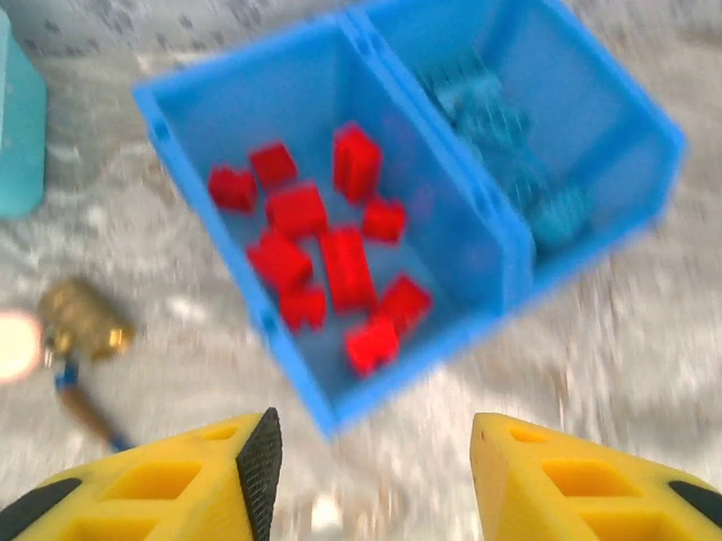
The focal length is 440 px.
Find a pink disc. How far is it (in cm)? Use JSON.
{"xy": [20, 331], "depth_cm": 30.3}
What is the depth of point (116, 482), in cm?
6.2
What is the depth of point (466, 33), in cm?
38.7
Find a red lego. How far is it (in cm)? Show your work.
Pixel: (295, 211)
Edge pixels: (268, 222), (322, 206)
Span in the image = sqrt((322 - 268)**2 + (222 - 206)**2) = 56 px
True span ~ 4.3 cm
Depth = focal length * true span / span in the image = 440 * 4.3 / 56 = 33.8 cm
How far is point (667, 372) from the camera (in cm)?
35.9
